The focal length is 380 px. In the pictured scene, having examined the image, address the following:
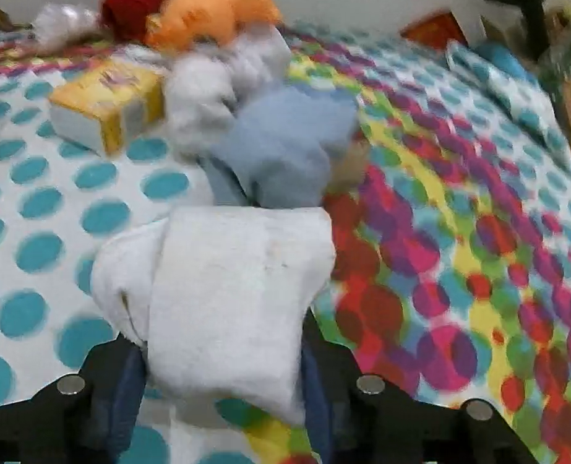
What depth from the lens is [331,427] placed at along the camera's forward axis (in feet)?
0.237

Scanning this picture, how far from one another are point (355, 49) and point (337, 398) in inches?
14.52

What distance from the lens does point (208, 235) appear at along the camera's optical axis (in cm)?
10.4

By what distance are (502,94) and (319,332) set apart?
1.126 ft

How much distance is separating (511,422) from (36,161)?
29.1 centimetres

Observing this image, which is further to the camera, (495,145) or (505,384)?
(495,145)

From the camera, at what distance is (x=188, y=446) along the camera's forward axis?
115 mm

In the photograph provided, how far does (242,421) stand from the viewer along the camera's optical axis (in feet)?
0.411

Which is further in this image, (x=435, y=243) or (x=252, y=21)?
(x=252, y=21)

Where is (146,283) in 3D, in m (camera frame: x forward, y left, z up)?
(0.099, 0.037, -0.014)

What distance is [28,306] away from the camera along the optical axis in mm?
135

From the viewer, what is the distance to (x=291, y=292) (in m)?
0.103

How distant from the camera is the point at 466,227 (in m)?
0.209

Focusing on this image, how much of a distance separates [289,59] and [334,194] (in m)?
0.108

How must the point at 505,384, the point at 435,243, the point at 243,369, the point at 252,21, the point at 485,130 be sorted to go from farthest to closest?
the point at 485,130
the point at 252,21
the point at 435,243
the point at 505,384
the point at 243,369

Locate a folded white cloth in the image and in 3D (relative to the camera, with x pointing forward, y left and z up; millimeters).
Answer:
[234, 284], at (100, 13, -14)

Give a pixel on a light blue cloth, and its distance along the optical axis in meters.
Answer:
(283, 148), 0.155 meters

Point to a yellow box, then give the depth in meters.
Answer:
(110, 98), 0.194 meters

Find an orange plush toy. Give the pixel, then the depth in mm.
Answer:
(215, 5), 194 mm

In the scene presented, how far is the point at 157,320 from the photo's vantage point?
0.094 m

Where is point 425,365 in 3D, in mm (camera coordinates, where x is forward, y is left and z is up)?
(150, -62, -57)
